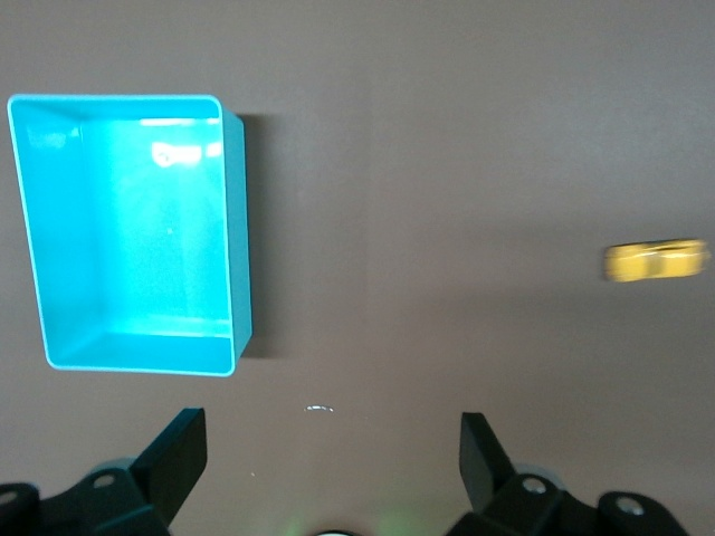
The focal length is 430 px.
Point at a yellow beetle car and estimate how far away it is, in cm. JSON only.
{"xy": [671, 257], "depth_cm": 56.1}
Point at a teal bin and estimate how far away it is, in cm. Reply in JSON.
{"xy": [132, 179], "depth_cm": 58.2}
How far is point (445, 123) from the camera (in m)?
0.543
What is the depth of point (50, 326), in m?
0.538
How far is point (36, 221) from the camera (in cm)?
51.4
